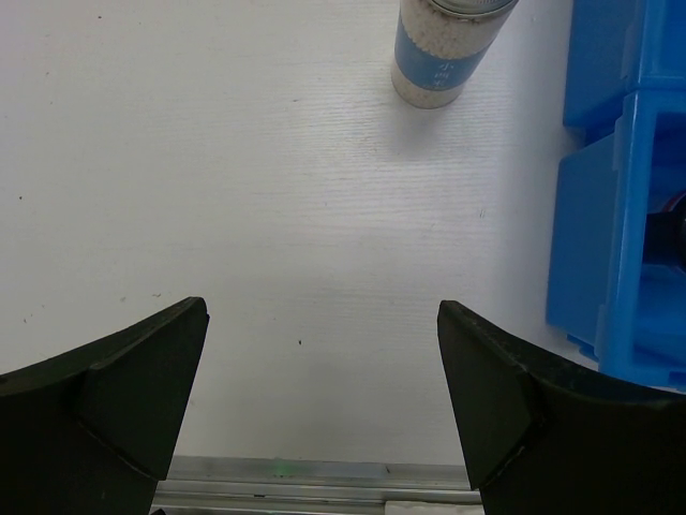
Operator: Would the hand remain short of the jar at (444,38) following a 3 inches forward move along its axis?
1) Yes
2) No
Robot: 1)
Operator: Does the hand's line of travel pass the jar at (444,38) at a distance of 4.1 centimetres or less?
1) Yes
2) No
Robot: 2)
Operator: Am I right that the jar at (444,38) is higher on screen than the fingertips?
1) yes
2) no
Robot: 1)
